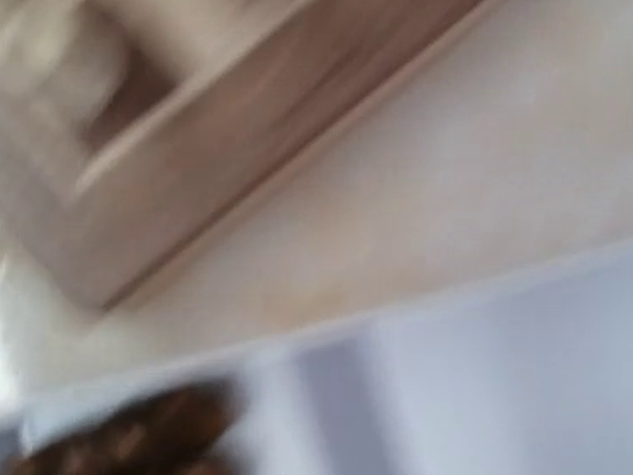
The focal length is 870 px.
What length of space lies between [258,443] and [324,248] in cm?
4.6

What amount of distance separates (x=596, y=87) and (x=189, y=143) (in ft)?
0.317

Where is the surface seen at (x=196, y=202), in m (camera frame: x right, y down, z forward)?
(-0.024, -0.007, 0.174)

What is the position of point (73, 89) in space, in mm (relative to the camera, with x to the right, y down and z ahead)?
(-51, -30, 175)

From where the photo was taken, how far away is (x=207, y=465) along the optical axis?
18.6 cm

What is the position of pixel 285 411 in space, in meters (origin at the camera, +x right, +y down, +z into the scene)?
(-0.007, 0.039, 0.192)

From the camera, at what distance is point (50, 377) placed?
0.195 meters

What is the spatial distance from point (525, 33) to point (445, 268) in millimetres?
60

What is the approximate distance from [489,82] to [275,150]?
5.7 cm

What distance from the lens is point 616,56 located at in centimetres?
19.8

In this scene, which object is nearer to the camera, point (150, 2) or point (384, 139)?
point (150, 2)

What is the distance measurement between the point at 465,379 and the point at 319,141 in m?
0.063

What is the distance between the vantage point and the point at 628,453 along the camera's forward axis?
7.47 inches

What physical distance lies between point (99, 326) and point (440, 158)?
0.285ft

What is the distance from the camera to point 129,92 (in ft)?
0.575

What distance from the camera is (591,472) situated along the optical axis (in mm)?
190

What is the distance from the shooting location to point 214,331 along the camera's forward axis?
194 mm

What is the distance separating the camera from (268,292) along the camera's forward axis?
0.195m

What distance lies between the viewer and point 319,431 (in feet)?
0.629
